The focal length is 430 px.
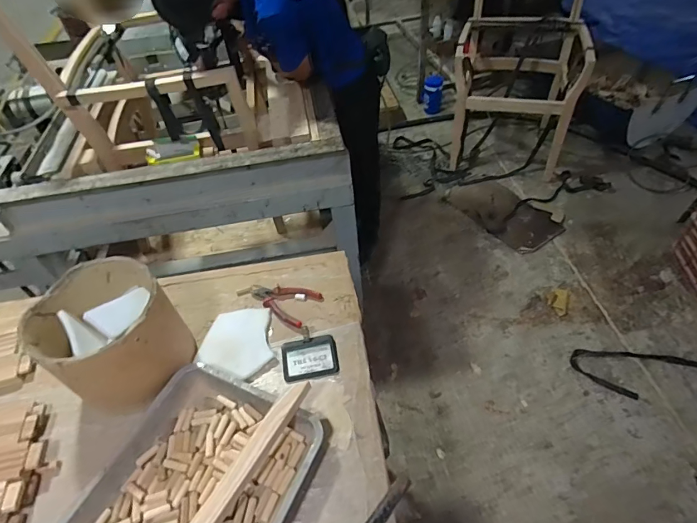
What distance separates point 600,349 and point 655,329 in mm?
271

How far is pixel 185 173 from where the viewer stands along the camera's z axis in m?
1.165

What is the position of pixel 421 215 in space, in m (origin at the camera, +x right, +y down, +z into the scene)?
(0.363, -0.228, 2.117)

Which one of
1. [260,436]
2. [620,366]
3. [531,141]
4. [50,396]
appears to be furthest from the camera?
[531,141]

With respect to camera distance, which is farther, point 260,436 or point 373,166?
point 373,166

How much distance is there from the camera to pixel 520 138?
96.54 inches

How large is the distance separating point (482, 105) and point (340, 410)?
1990mm

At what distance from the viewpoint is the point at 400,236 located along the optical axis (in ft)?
6.665

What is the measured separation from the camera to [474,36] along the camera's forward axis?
2.123 m

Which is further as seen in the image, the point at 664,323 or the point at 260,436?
the point at 664,323

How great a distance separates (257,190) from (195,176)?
0.171 m

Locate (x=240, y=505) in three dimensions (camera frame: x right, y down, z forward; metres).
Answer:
(-0.162, 0.368, 0.643)

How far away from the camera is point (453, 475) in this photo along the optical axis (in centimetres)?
136.8

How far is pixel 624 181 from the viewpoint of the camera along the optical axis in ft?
7.349

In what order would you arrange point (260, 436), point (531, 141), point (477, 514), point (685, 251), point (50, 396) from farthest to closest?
point (531, 141)
point (685, 251)
point (477, 514)
point (50, 396)
point (260, 436)

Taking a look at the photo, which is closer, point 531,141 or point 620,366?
point 620,366

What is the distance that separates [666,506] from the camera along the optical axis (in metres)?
1.257

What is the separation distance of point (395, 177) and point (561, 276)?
0.980m

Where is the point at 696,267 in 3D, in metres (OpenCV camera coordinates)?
(1.385, 0.026, 1.700)

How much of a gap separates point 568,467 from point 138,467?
1.258m

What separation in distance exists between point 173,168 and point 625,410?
64.37 inches

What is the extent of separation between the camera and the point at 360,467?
0.678m

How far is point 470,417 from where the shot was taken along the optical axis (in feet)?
4.864
